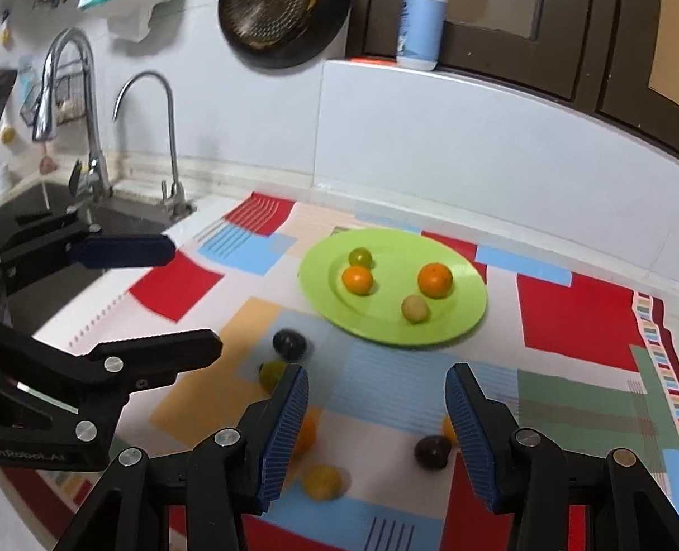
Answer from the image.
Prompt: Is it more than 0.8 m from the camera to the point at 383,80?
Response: no

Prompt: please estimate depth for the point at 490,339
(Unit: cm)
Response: 33.9 cm

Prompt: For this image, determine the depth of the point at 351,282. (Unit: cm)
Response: 37.0 cm

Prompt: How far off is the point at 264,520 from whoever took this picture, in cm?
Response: 18.2 cm

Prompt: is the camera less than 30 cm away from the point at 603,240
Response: no

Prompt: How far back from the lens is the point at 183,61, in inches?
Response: 19.3 in

